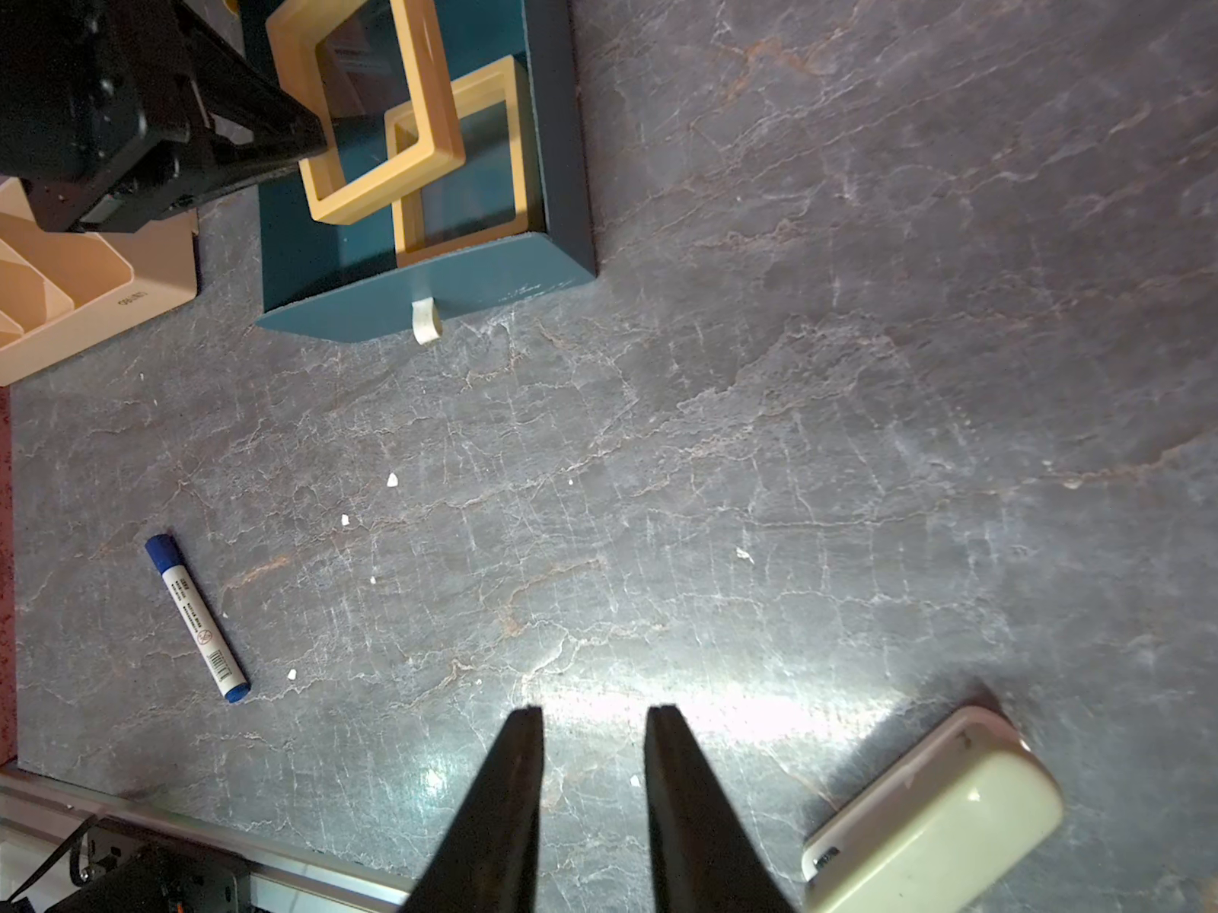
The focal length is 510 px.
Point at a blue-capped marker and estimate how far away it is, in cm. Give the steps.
Position in the image: (161, 546)
Opposite edges: (155, 535), (240, 698)
Apparent span = √((240 - 155)² + (698 - 535)²) = 184 px
True span ≈ 14.5 cm
Depth = focal length × true span / apparent span = 510 × 14.5 / 184 = 40.2 cm
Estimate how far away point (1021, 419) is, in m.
0.206
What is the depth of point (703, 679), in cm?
25.3
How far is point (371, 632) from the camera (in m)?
0.336
